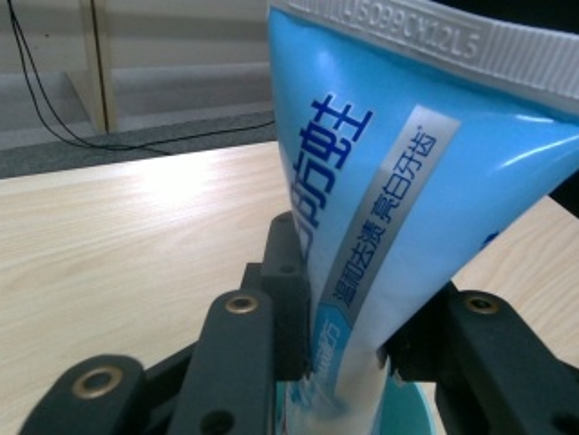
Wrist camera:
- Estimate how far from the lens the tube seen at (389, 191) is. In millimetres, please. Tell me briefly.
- Seen from the camera, the tube seen at (389, 191) lies at a depth of 63 mm.
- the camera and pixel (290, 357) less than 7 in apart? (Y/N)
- Y
